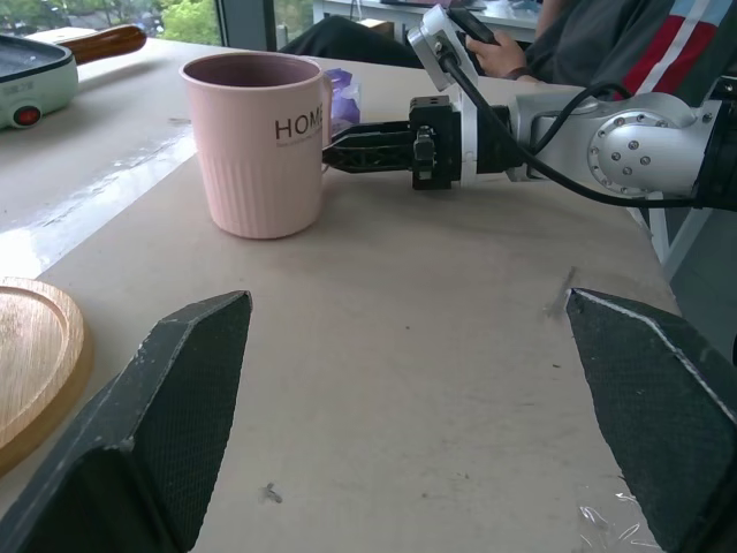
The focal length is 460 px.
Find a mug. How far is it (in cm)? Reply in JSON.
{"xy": [259, 104], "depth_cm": 23.4}
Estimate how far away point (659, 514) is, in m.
0.071
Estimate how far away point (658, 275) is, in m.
0.287
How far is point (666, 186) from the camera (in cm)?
28.2
